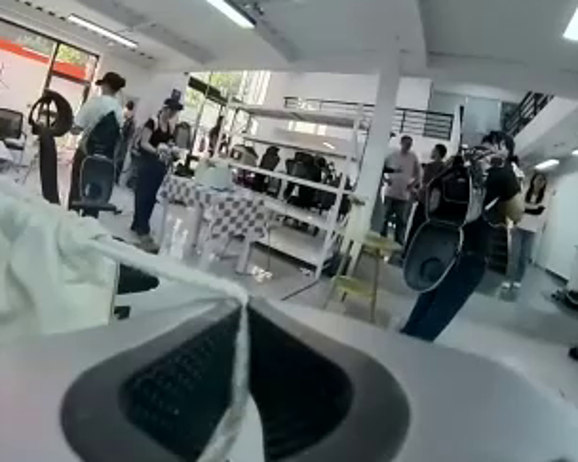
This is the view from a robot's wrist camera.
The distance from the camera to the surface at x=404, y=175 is 164.4 inches.
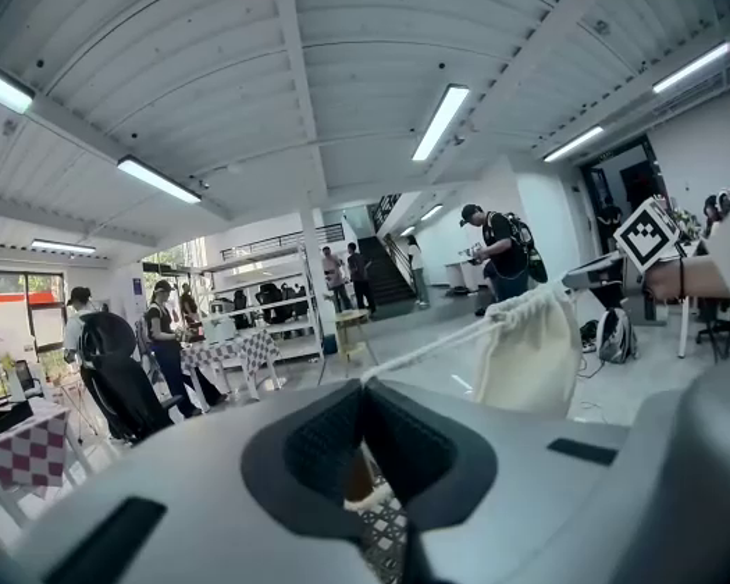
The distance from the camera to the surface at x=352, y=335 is 151.8 inches.
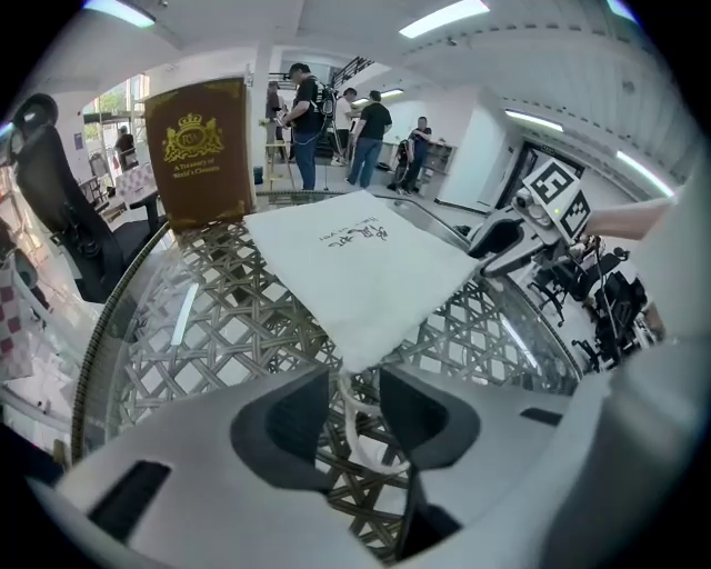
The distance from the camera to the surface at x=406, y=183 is 134.5 inches.
